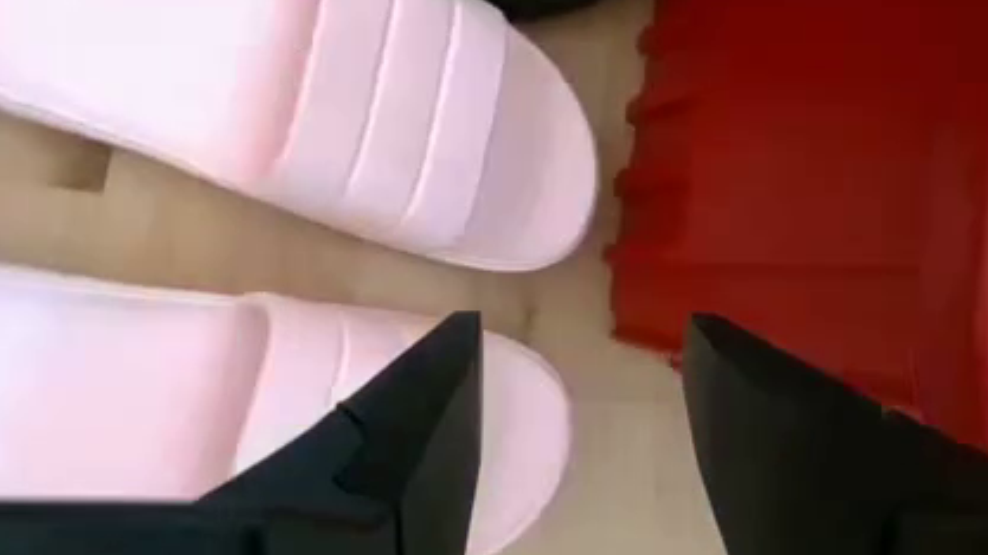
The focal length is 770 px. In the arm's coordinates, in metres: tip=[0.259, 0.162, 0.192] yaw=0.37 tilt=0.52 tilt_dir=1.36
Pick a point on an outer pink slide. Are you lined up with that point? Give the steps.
Outer pink slide: at (27, 383)
Where the gripper would land: (379, 291)
Error right in the image ≈ -0.121 m
Error up in the image ≈ -0.029 m
Image right, in the arm's axes = (cos(yaw), sin(yaw)) = (cos(0.37), sin(0.37)) = (0.932, 0.362)
Image up, in the arm's axes = (-sin(yaw), cos(yaw)) = (-0.362, 0.932)
Move = error right × image right + error up × image up = -0.121 × (0.932, 0.362) + (-0.029) × (-0.362, 0.932) = (-0.102, -0.071) m
Goal = tip + move = (0.259, 0.162) + (-0.102, -0.071) = (0.157, 0.091) m
Length of the move = √((-0.102)² + (-0.071)²) = 0.124 m
Lined up (within 0.02 m)? 0.124 ≥ 0.02, so no
